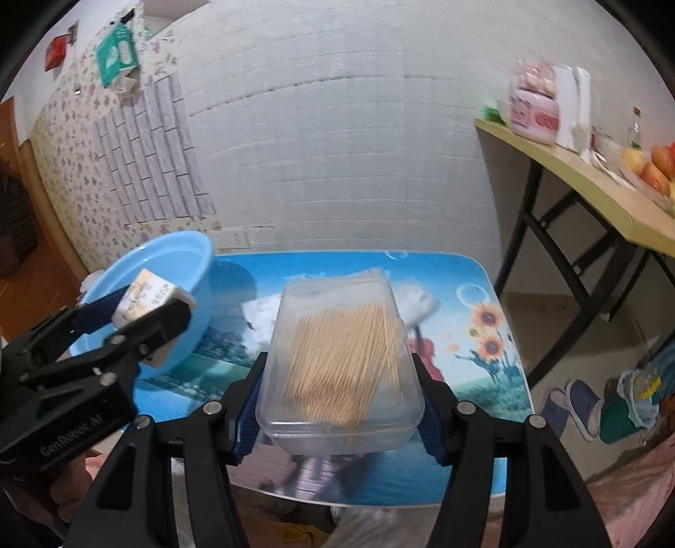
**Question:** Roughly how far is the tissue pack at column 147, row 295 from the basin at column 168, row 261 in the actual scene in centimetres?
**Answer:** 30.1 cm.

**Question:** Roughly how far is pixel column 425, row 491 from pixel column 370, row 232 in the actual scene in centimetres?
**Answer:** 80.0 cm.

**Question:** Roughly how far is pixel column 421, row 125 from pixel column 233, row 259 in the actual scene in centimetres?
**Answer:** 60.2 cm.

**Question:** Roughly how far is pixel column 542, row 156 from pixel column 511, row 149 in the actual scene in centimetres?
**Answer:** 40.5 cm.

**Question:** Which is farther from the spot the photo was taken from, the tissue pack at column 147, row 295 or the basin at column 168, row 261?
**Answer:** The basin.

**Question:** Tell me how far into the scene pixel column 233, row 259 sits, measured from the camera. Answer in centimetres.
**Answer:** 44.6 cm.

**Question:** Is pixel column 425, row 491 farther from the camera than pixel column 511, row 149, or is it the other way around?
**Answer:** Pixel column 511, row 149.

